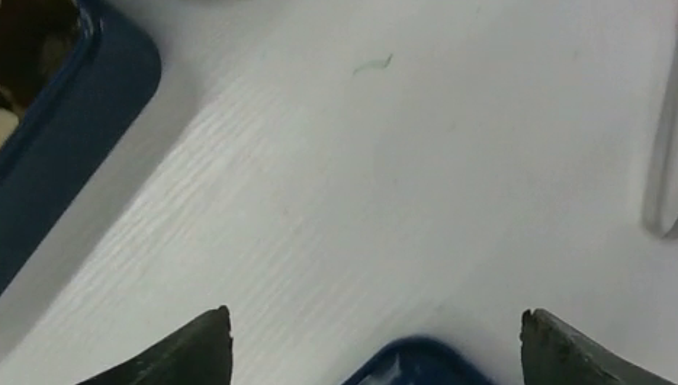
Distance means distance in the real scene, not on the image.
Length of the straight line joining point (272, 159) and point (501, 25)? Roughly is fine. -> Approximately 11 cm
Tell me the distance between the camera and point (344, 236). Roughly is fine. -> Approximately 27 cm
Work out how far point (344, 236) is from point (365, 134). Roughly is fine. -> Approximately 4 cm
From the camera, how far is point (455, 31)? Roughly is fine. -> Approximately 27 cm
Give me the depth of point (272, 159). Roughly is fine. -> Approximately 27 cm
